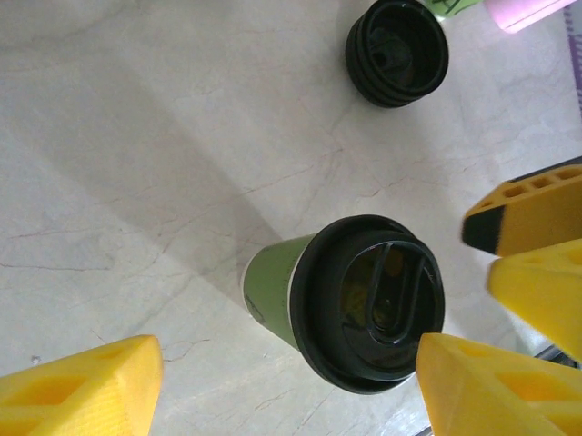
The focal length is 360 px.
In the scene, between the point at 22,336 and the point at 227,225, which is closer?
the point at 22,336

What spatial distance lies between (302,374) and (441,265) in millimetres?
190

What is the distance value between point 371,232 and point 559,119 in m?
0.519

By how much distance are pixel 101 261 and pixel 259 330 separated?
12.2 cm

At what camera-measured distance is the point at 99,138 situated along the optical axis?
23.0 centimetres

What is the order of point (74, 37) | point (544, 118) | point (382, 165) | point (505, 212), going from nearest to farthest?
1. point (505, 212)
2. point (74, 37)
3. point (382, 165)
4. point (544, 118)

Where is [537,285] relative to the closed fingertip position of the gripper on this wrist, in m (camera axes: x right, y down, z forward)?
(0.084, -0.013, 0.026)

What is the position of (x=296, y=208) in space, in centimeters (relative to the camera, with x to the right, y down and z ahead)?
(0.9, -0.9, 29.6)

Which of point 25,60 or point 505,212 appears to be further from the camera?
point 25,60

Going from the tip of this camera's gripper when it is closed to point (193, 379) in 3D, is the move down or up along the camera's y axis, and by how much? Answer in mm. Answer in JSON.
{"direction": "down", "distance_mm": 76}

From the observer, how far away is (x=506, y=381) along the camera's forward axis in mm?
69

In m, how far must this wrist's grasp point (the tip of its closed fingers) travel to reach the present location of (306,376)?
0.217

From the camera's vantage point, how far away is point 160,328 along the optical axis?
239mm

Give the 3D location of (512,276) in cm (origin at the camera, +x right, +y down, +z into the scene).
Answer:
(8.0, 2.0, 12.5)

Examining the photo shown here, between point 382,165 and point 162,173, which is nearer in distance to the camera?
point 162,173

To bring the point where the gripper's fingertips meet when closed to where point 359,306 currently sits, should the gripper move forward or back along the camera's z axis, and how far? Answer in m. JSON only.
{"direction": "forward", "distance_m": 0.072}

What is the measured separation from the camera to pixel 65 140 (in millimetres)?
220

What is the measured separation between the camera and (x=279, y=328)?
19.3 cm

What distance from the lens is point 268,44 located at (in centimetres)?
29.4

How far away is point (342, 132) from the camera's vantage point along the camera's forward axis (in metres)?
0.324

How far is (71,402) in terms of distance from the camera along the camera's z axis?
0.197ft

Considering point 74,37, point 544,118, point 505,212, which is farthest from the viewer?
point 544,118

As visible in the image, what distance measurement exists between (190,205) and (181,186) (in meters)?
0.015

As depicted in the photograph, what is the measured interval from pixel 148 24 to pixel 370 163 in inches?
8.45

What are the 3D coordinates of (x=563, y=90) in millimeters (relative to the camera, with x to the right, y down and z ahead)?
(416, -193, 530)

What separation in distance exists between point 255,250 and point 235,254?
0.017m

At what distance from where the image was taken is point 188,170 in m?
0.256
